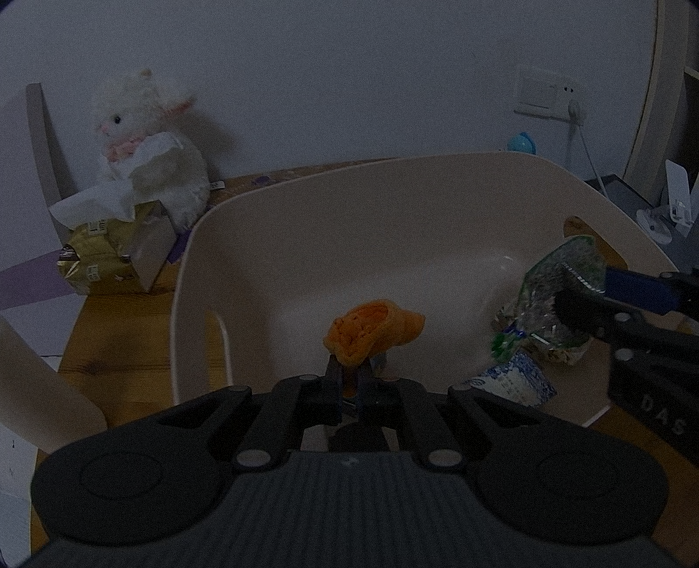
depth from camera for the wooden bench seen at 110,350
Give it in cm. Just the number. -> 26.1
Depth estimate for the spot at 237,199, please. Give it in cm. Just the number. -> 20.1
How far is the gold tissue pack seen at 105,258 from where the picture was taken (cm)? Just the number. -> 28.7
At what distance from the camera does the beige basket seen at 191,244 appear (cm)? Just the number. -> 17.0
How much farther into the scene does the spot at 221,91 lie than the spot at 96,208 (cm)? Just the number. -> 10.5
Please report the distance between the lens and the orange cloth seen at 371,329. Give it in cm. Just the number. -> 15.0
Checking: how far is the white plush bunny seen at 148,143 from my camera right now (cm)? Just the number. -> 30.6
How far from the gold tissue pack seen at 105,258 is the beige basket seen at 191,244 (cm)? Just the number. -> 21.7
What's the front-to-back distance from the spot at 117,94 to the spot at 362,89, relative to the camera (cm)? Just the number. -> 14.9
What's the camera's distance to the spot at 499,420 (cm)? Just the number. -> 7.9
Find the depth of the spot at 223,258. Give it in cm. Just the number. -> 21.0
